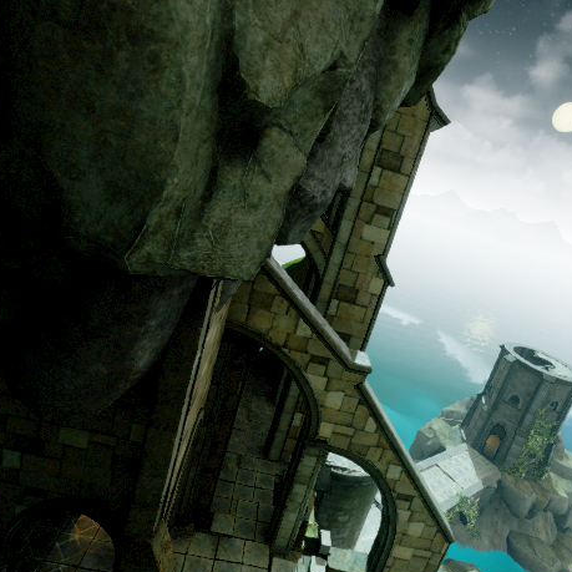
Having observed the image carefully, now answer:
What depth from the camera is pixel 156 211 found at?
470cm

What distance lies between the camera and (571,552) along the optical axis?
33451 millimetres

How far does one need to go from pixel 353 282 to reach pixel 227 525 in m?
9.76

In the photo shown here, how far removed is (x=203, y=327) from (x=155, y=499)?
153 inches

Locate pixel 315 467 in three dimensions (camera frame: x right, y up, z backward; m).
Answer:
(1.01, -5.82, -13.07)

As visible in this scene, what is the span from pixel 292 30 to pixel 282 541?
49.4ft

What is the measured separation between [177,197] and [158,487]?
6.48 m

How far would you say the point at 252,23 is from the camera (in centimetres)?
423

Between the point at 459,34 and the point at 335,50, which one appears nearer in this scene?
the point at 335,50

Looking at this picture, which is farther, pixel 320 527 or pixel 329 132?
pixel 320 527

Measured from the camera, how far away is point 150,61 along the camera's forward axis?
3.84 meters

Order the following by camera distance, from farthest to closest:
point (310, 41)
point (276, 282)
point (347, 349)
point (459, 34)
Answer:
point (347, 349), point (276, 282), point (459, 34), point (310, 41)

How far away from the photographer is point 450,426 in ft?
138

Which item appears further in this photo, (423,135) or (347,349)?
(423,135)

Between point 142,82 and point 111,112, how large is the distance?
0.49m

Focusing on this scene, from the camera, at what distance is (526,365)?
3367 cm

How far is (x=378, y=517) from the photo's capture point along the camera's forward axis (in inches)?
1068

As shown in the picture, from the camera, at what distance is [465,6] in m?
7.11

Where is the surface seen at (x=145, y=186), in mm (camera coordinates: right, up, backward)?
(-1562, 1132, -4578)

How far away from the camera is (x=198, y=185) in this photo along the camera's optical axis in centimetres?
496

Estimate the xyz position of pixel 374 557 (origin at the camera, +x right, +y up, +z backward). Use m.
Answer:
(3.23, -9.72, -14.55)

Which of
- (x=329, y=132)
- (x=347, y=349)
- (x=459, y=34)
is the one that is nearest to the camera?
(x=329, y=132)

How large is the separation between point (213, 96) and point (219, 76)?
0.22 metres
